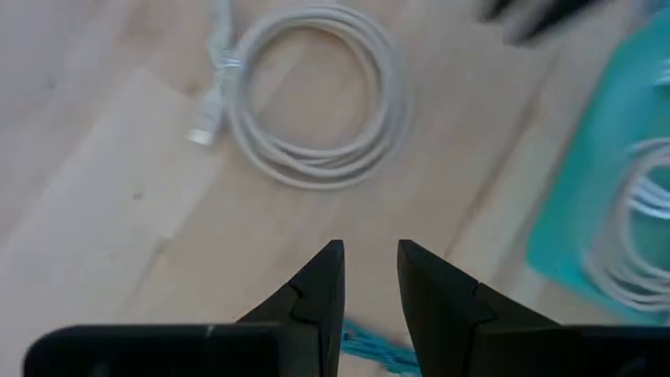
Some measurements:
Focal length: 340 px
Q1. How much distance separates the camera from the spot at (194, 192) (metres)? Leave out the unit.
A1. 0.254

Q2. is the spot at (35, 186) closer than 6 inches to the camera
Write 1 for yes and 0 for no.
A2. 0

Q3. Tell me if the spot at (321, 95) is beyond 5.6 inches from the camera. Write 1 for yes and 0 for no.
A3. 1

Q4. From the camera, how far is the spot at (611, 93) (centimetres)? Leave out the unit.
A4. 30.0

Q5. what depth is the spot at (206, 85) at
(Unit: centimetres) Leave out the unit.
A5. 26.0

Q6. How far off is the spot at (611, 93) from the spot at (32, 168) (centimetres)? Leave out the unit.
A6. 47.3

